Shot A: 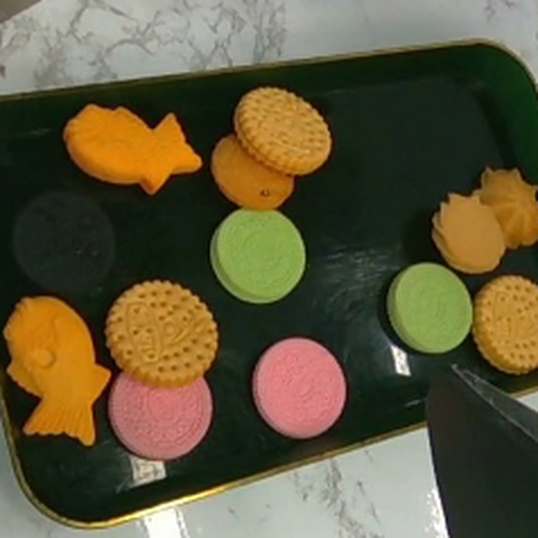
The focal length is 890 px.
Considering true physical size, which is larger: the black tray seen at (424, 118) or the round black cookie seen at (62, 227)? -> The black tray.
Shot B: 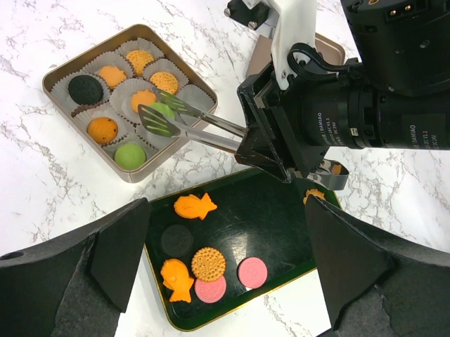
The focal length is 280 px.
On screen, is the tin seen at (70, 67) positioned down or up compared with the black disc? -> Up.
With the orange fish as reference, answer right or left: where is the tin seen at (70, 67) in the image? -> Left.
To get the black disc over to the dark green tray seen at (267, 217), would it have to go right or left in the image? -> Right.
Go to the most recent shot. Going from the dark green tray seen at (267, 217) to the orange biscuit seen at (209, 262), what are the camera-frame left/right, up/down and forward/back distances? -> 0.090 meters left, 0.054 meters down, 0.054 meters back.
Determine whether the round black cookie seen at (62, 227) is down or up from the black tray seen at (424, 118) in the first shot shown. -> Down.
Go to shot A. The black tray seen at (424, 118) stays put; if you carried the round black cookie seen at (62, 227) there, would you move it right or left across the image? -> Right.
